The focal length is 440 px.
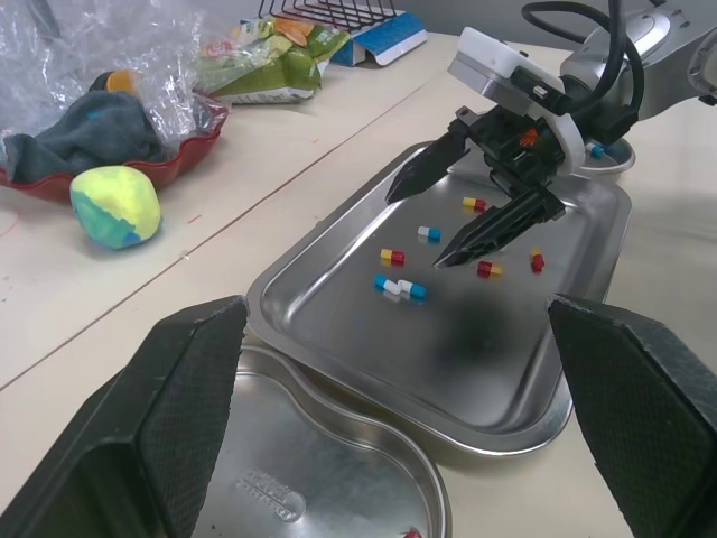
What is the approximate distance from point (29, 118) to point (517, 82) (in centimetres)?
41.6

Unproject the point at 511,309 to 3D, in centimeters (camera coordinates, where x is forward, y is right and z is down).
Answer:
(30.6, 10.4, 2.6)

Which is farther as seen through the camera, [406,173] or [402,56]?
[402,56]

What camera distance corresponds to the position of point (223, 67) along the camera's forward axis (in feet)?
1.730

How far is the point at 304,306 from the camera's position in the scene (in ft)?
1.037

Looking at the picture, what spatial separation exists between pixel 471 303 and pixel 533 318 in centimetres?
4.3

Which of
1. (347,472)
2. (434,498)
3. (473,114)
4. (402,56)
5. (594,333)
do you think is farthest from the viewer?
(402,56)

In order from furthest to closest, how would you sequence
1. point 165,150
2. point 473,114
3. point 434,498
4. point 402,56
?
point 402,56 → point 165,150 → point 473,114 → point 434,498

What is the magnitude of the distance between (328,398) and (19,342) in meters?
0.222

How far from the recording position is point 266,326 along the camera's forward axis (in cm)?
27.4

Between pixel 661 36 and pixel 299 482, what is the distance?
0.324m

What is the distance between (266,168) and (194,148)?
0.241 feet

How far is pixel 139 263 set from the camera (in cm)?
35.4

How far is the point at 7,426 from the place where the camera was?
248 millimetres

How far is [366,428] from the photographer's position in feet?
0.754

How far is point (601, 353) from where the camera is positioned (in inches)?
3.08

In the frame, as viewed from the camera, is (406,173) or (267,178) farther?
(267,178)

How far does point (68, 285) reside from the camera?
33.7 centimetres

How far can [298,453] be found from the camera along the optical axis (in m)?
0.233

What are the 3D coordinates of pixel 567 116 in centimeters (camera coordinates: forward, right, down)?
(24.6, 11.6, -8.8)

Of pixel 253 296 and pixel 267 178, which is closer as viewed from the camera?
pixel 253 296

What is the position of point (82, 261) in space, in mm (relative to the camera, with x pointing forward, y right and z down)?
(359, -230, -9)

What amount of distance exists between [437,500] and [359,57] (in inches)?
26.28
